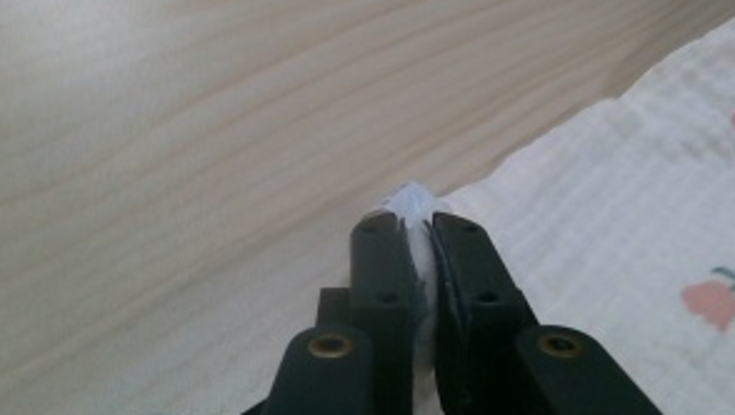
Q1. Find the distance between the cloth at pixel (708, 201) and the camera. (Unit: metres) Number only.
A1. 0.167

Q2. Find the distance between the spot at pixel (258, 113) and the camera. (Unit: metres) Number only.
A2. 0.150

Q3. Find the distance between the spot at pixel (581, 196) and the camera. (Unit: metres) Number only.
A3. 0.157

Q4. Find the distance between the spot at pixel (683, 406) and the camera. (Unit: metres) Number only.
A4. 0.109

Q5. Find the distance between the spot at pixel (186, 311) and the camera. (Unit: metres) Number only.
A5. 0.114

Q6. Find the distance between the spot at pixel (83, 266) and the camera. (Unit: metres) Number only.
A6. 0.114

